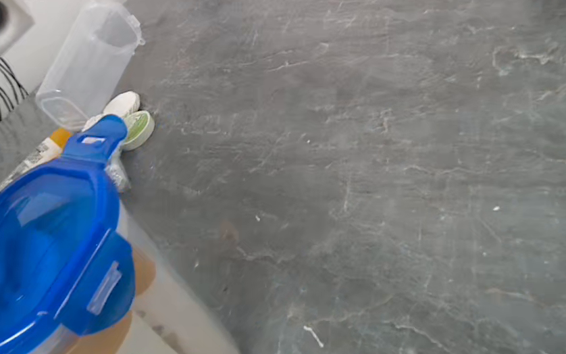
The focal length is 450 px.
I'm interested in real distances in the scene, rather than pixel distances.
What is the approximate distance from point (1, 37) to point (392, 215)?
235 mm

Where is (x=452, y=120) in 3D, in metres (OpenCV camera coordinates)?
(0.113, -0.038, 0.323)

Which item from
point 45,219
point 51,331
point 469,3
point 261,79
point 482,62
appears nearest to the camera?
point 51,331

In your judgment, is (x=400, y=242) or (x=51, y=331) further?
(x=400, y=242)

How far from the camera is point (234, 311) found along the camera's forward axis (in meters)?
0.293

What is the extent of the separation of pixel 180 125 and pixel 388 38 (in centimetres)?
20.7

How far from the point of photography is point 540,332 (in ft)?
0.771

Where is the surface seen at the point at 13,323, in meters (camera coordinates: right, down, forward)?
(-0.095, 0.047, 0.154)

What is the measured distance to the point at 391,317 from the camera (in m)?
0.261

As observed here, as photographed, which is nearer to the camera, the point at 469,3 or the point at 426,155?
the point at 426,155

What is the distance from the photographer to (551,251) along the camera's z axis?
254mm

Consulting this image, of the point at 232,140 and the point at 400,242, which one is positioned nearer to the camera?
the point at 400,242

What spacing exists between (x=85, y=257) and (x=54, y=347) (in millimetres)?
30

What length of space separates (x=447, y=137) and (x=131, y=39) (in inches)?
15.98

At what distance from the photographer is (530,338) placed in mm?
235

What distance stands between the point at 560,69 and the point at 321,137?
162 mm

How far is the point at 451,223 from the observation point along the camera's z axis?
28.0 centimetres

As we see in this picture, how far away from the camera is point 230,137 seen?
1.304ft

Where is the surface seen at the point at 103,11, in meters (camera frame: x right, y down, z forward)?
(-0.221, -0.189, 0.515)

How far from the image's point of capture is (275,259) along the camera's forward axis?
0.305m

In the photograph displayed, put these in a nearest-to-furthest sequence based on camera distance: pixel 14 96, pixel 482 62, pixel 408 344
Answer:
1. pixel 408 344
2. pixel 482 62
3. pixel 14 96

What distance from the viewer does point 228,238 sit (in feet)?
1.083

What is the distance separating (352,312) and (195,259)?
0.119m
